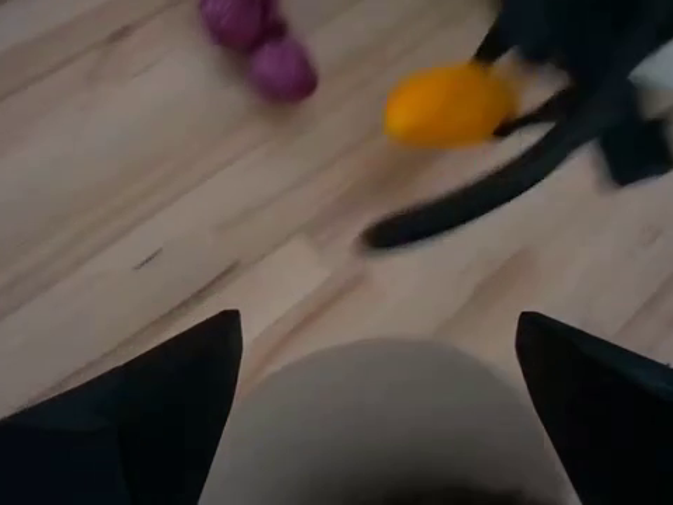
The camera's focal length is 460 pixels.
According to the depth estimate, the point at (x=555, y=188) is four hundred twenty-six millimetres from the camera.
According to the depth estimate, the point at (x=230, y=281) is three hundred thirty-seven millimetres from the camera.
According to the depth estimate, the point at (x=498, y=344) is four hundred five millimetres from the camera.
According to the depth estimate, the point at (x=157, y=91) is three hundred twenty-five millimetres from the camera.
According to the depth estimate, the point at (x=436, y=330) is three hundred eighty-seven millimetres from the camera.
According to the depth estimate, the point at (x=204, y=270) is three hundred thirty-two millimetres from the camera.
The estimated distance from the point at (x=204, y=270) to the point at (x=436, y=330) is one hundred ninety-eight millimetres.
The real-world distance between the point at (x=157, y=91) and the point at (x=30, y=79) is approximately seventy-nine millimetres.
